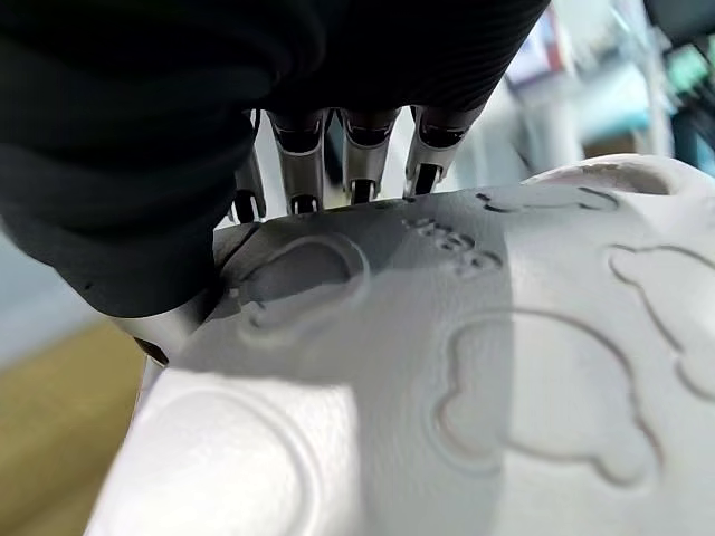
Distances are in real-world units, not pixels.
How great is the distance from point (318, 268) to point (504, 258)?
0.040 meters

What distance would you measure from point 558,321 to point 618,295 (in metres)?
0.014

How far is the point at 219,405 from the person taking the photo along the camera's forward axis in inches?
2.41

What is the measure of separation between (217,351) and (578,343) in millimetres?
67

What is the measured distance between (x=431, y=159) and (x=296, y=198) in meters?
0.057

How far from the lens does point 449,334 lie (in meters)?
0.066

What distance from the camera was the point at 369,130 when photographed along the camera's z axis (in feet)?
0.407

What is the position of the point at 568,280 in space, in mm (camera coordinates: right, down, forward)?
(45, -1, 71)

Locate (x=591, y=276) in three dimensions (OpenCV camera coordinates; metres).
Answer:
(0.050, -0.002, 0.071)

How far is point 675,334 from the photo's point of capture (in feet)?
0.205

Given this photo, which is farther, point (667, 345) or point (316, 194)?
point (316, 194)

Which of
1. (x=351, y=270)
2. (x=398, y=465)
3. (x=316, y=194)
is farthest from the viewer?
(x=316, y=194)

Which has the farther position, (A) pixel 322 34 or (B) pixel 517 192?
(B) pixel 517 192

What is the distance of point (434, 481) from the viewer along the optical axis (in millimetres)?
50

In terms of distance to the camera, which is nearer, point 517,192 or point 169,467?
point 169,467

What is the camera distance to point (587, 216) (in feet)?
0.267

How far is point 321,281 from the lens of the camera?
77 millimetres

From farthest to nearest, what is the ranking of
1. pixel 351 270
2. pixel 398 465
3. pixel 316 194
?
pixel 316 194 > pixel 351 270 > pixel 398 465

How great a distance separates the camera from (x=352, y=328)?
0.225 ft

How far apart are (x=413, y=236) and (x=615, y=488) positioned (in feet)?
0.184

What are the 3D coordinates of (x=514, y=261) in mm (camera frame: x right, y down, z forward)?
(37, -5, 74)

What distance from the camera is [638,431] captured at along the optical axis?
5.4 cm
